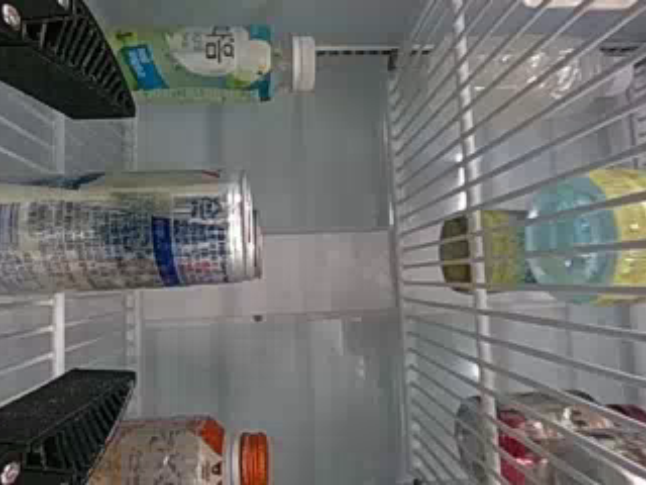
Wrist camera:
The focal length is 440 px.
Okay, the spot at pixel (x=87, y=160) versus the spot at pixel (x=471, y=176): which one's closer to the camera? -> The spot at pixel (x=471, y=176).
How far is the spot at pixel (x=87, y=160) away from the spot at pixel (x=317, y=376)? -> About 0.310 m.
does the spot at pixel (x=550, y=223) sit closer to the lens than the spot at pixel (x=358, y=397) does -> Yes.
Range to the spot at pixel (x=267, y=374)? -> About 0.464 m.
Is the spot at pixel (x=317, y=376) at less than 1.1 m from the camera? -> Yes.
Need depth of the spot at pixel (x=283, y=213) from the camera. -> About 0.476 m.
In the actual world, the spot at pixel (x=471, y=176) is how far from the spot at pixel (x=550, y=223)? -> About 0.088 m.
